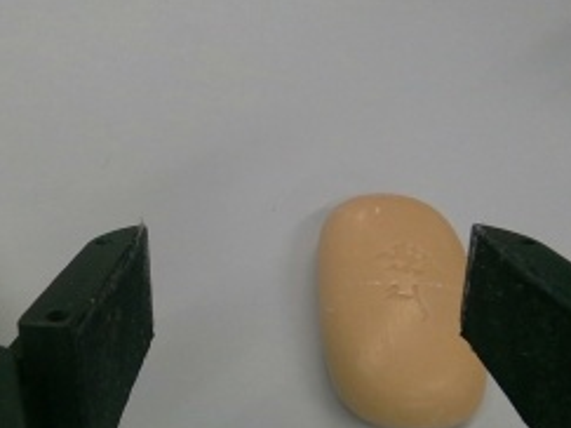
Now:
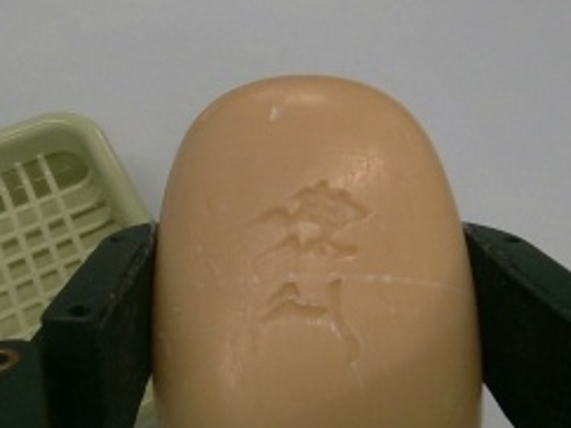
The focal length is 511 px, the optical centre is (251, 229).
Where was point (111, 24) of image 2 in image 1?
out of view
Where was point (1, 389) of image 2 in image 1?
on the gripper
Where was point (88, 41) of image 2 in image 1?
out of view
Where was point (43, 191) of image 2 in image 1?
out of view
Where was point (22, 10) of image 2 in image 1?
out of view
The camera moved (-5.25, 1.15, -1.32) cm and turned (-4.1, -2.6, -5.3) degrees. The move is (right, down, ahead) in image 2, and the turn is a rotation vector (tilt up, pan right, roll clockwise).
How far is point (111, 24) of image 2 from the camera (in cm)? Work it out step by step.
Same point in image 1: out of view, so can't triangulate
Depth by eye ≈ 27.2 cm
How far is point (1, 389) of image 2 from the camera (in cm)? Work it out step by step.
Same point in image 1: it moves with the camera, so can't triangulate
Depth by eye ≈ 6.0 cm
